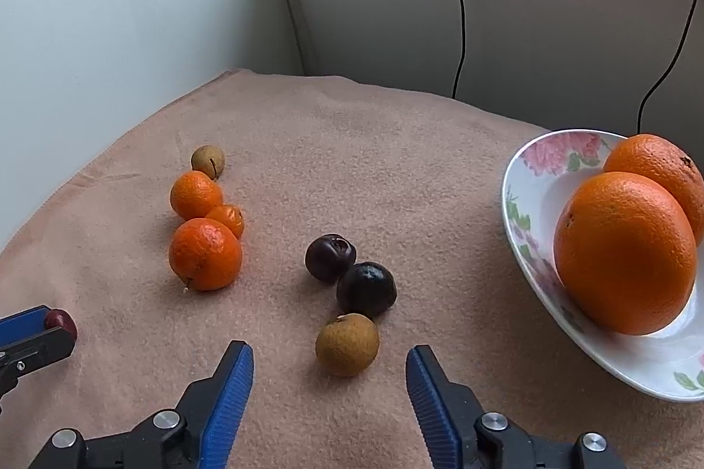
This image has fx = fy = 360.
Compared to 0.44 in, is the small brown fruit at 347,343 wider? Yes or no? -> yes
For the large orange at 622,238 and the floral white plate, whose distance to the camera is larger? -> floral white plate
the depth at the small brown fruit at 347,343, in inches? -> 5.4
